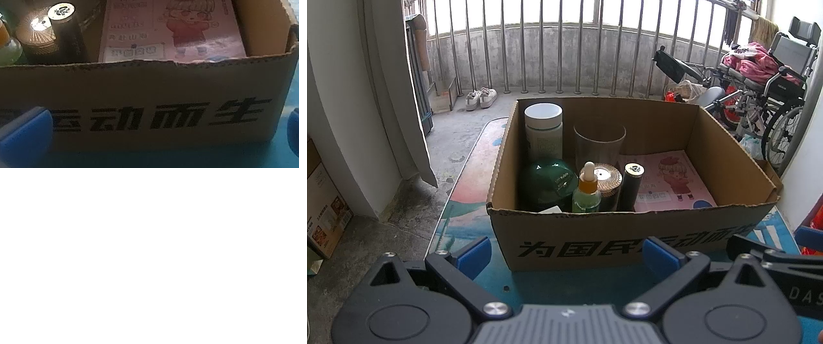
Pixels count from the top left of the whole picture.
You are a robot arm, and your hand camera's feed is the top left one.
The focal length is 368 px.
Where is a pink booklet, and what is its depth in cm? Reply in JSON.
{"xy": [173, 18], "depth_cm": 35.9}
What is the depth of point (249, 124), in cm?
23.8
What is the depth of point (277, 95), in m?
0.209
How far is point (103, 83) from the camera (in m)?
0.200
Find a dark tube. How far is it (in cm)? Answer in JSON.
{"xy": [67, 29], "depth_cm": 27.1}
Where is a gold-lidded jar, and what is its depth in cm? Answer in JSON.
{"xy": [37, 31], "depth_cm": 30.1}
